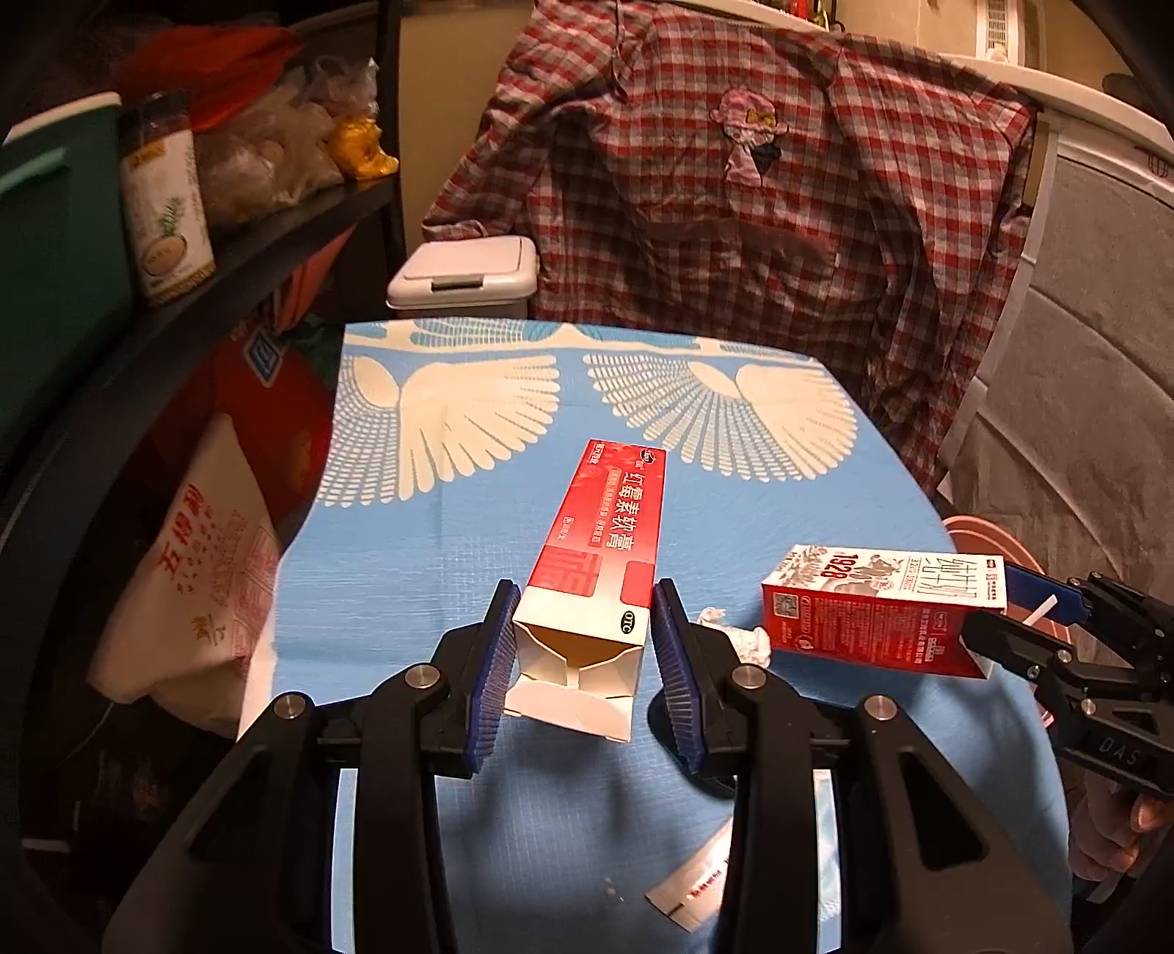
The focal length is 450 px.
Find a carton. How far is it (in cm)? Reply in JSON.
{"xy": [580, 617], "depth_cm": 11.1}
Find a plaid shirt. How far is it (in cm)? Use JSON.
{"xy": [821, 197], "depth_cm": 48.3}
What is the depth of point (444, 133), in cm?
51.7
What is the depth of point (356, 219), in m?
0.435
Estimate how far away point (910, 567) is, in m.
0.161
